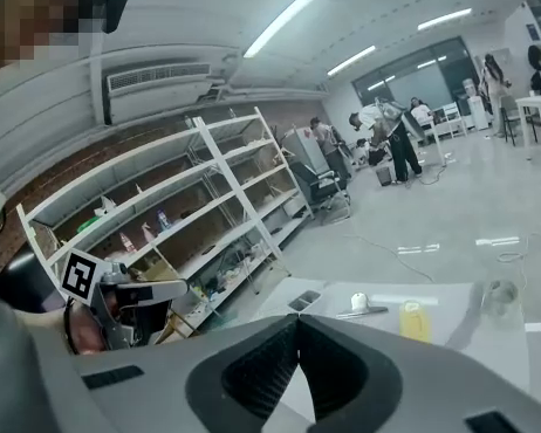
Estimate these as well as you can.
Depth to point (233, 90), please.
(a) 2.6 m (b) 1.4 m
(a)
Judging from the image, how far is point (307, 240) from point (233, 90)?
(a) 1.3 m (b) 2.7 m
(b)
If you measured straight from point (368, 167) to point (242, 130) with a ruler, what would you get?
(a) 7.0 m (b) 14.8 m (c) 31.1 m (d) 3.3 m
(d)
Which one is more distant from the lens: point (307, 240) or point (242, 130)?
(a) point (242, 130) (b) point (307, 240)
(a)
